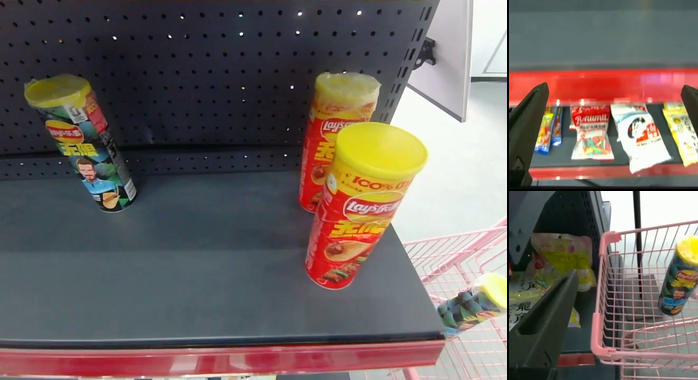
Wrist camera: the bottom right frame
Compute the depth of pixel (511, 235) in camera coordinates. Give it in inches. 7.7 inches
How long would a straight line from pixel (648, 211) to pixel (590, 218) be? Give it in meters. 1.356 meters
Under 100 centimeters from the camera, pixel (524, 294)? yes
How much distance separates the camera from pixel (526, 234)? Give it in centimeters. 22.2 centimeters
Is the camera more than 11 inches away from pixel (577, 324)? yes
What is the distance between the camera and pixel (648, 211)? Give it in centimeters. 169.2 centimeters
